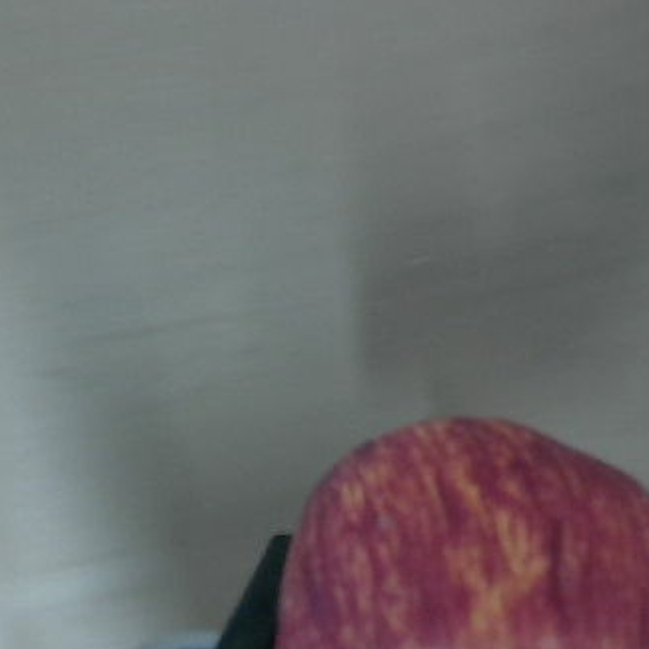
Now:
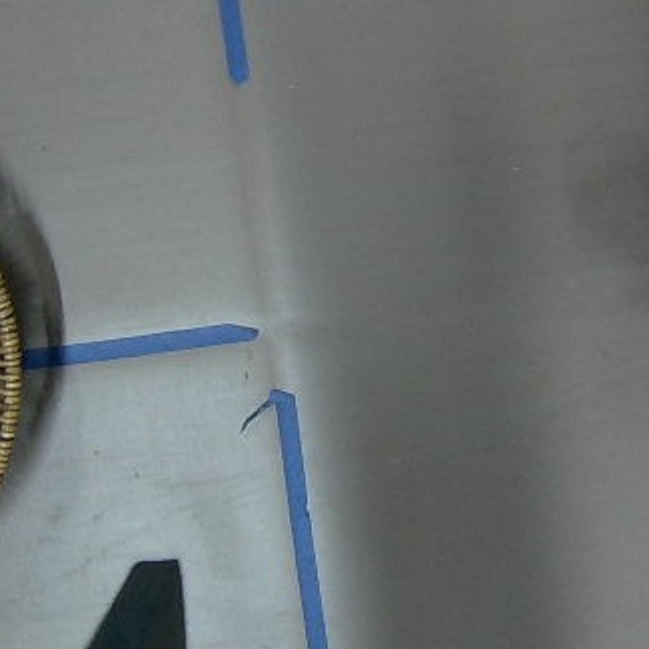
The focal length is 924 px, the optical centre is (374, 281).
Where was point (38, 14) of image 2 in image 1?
out of view
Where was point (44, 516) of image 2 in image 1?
out of view
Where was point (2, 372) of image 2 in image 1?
out of view
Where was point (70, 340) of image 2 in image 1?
out of view
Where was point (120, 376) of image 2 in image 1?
out of view
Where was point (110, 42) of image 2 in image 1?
out of view
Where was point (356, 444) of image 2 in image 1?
out of view
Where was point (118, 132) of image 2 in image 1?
out of view
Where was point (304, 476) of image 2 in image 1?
out of view
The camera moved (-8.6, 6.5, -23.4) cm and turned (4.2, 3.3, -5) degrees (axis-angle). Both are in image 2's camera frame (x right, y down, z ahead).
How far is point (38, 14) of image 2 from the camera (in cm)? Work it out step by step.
Match in image 1: out of view, so can't triangulate
Estimated depth ≈ 44.6 cm
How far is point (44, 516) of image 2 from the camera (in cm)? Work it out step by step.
Match in image 1: out of view, so can't triangulate
Estimated depth ≈ 45.6 cm
